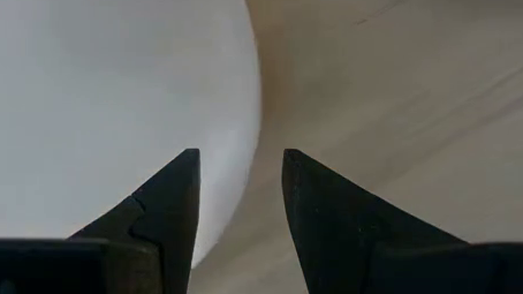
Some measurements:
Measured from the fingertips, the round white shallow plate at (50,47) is 3 in away.
